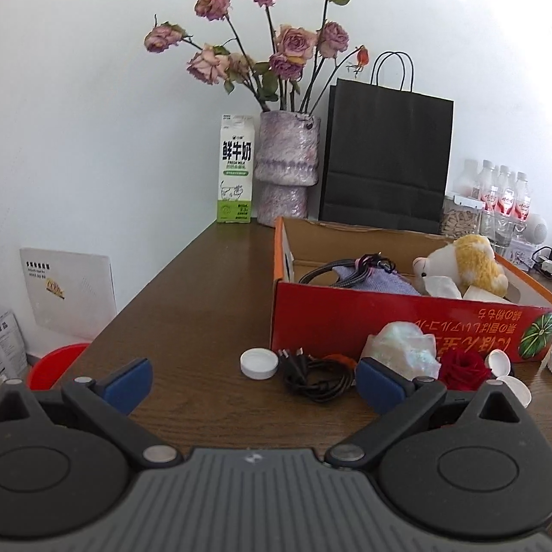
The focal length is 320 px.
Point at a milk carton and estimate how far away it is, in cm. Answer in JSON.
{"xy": [236, 146], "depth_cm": 61.7}
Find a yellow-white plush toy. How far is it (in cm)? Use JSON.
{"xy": [468, 260], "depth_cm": 32.6}
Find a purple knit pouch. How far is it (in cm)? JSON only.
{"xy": [380, 282], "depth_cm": 34.0}
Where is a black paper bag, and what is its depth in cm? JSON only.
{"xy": [387, 154], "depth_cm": 56.5}
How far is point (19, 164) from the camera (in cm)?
79.5
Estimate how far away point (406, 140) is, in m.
0.55
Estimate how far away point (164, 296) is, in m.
0.36
